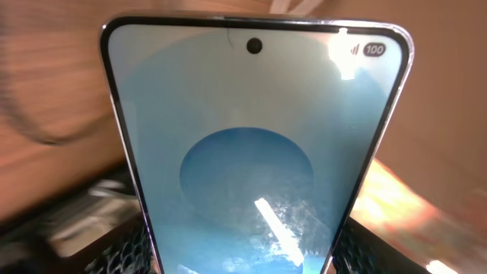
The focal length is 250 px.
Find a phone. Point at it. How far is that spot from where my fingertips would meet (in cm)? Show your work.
Where the fingertips would meet: at (241, 225), depth ~ 9.5 cm
Phone: at (254, 99), depth ~ 6.4 cm
Forward = object depth - fingertip depth = 6.4 - 9.5 = -3.1 cm
Right of the fingertips ~ 0.4 cm
Down from the fingertips ~ -4.4 cm
Straight-line distance = sqrt(forward**2 + right**2 + down**2) = sqrt((-3.1)**2 + 0.4**2 + (-4.4)**2) = 5.4 cm
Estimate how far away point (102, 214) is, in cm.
34.6
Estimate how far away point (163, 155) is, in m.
0.073
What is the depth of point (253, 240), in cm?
8.9
